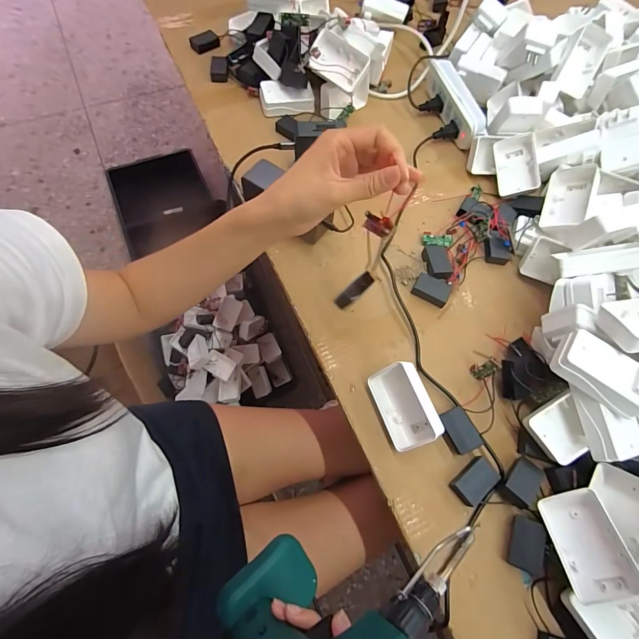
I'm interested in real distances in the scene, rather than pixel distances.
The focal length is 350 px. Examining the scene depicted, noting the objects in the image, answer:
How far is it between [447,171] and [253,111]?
344mm

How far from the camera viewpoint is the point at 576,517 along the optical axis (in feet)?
1.188

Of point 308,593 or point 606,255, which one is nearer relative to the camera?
point 308,593

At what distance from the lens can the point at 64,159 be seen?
1.433 meters

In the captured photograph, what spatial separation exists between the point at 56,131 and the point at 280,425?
1.654m

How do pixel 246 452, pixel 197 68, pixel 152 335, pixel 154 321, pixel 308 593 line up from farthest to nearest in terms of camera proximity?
pixel 152 335 → pixel 197 68 → pixel 246 452 → pixel 154 321 → pixel 308 593

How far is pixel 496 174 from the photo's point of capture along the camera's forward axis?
1.860ft

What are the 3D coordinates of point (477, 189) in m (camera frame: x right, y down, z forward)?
(0.249, -0.206, 0.560)

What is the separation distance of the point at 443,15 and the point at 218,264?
0.748m

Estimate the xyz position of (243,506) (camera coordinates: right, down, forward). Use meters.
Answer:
(-0.117, 0.287, 0.544)

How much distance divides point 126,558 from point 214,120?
61.3 centimetres

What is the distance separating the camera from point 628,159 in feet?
1.623

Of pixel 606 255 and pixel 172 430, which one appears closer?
pixel 606 255

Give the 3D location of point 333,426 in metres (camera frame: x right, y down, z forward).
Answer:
(0.021, 0.163, 0.541)

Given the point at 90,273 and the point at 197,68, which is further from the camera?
the point at 197,68

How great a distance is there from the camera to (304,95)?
58.3cm

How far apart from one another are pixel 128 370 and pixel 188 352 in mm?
163

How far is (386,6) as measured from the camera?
2.162 ft

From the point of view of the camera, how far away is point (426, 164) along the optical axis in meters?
0.587

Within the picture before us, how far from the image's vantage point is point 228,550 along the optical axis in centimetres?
44.7

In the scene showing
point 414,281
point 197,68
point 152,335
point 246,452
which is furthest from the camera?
point 152,335

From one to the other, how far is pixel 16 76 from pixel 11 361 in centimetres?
204.9

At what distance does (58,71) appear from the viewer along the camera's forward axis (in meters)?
1.578
